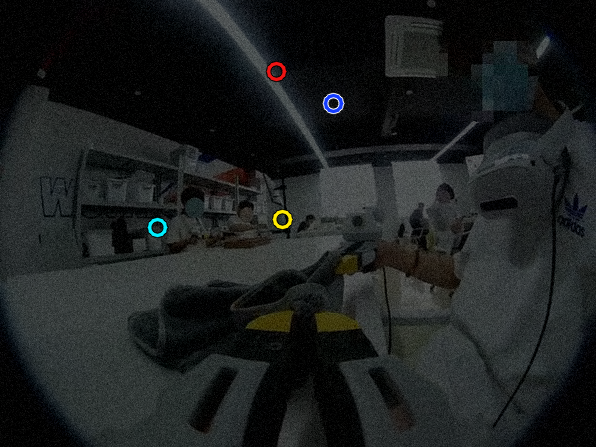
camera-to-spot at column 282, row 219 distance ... 7.7 ft
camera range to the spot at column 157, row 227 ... 7.3 ft
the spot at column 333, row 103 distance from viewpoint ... 9.6 ft
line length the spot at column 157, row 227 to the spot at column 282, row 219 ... 5.9 ft
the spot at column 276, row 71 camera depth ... 6.7 ft
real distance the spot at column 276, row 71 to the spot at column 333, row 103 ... 4.2 ft
